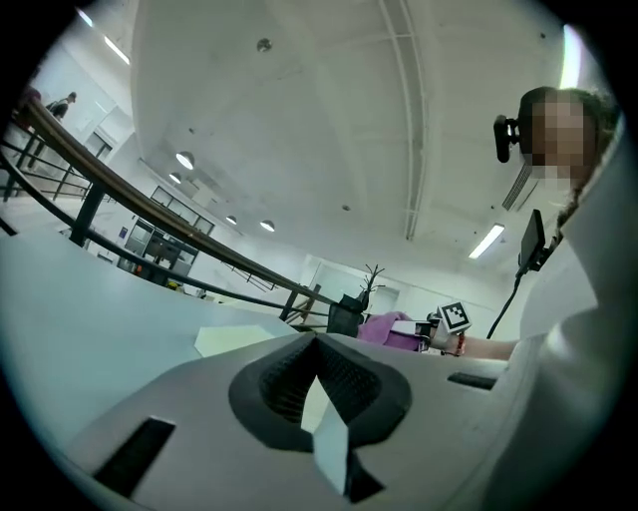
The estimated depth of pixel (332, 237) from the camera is 17.4 feet.
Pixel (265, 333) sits 1.6 feet from the camera.
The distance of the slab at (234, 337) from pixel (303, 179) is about 13.9 feet.
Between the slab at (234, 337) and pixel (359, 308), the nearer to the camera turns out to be the slab at (234, 337).
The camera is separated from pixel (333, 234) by 17.4 feet.
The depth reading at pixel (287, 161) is 11.2 feet.
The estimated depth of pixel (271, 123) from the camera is 8.1 feet.
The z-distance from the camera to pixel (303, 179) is 12.7 feet.
